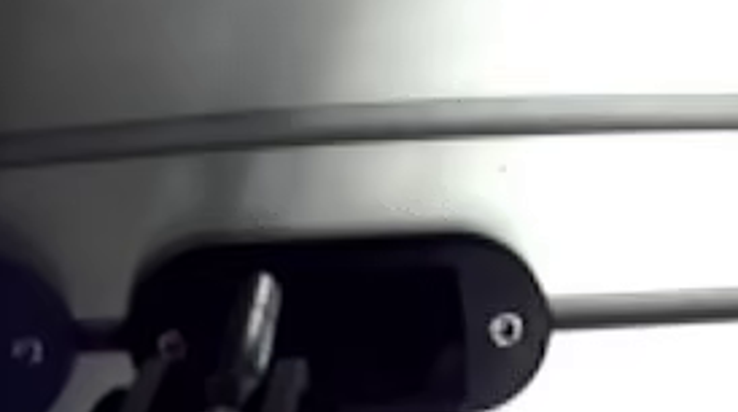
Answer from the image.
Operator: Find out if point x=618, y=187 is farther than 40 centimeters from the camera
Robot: No
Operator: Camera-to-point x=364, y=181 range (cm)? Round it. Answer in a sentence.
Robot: Point x=364, y=181 sits 25 centimeters from the camera.
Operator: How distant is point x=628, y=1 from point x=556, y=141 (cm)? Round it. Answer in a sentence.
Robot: Between point x=556, y=141 and point x=628, y=1, the distance is 4 centimeters.
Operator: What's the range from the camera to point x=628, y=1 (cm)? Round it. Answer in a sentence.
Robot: From the look of it, point x=628, y=1 is 24 centimeters from the camera.
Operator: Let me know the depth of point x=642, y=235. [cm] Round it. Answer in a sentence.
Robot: The distance from the camera to point x=642, y=235 comes out to 25 centimeters.
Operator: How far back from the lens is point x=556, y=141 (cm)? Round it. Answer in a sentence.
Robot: The range from the camera to point x=556, y=141 is 25 centimeters.
